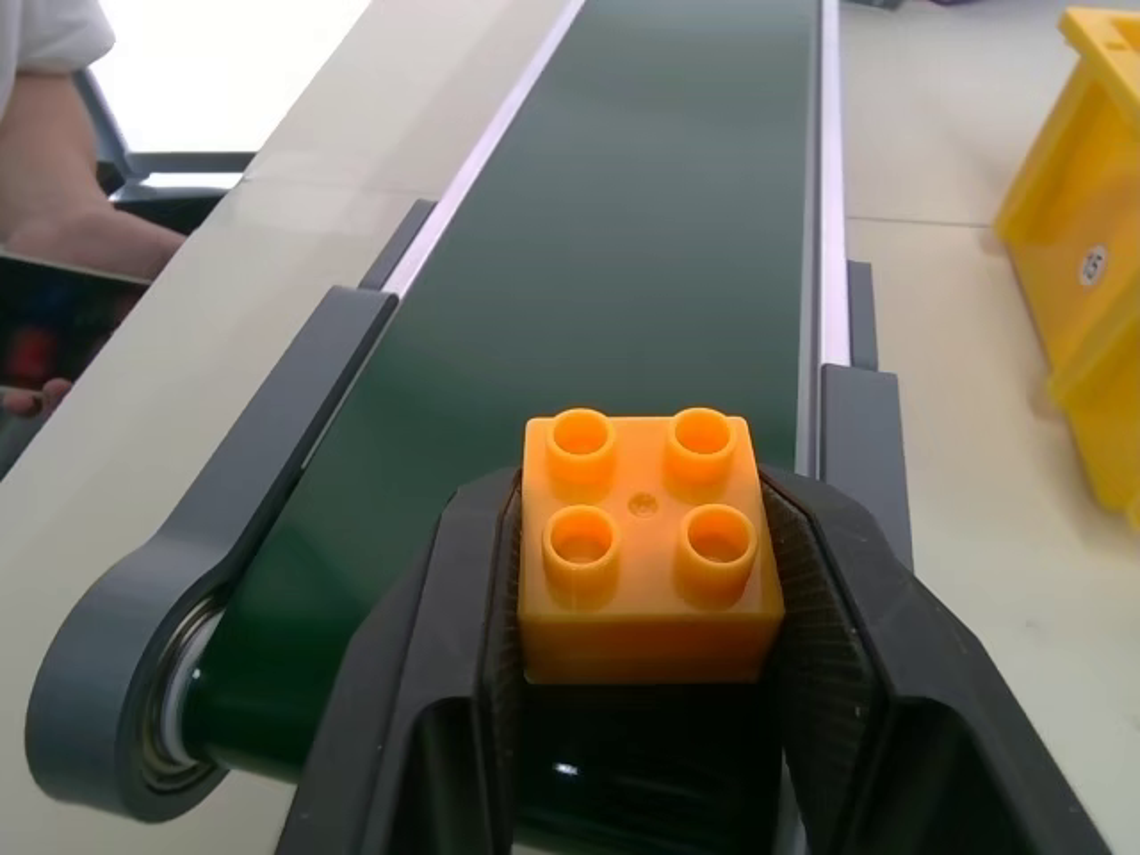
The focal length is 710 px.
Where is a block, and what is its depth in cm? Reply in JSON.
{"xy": [647, 574], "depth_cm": 7.7}
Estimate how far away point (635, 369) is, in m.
0.131
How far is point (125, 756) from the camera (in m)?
0.087
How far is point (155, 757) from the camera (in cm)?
9.3
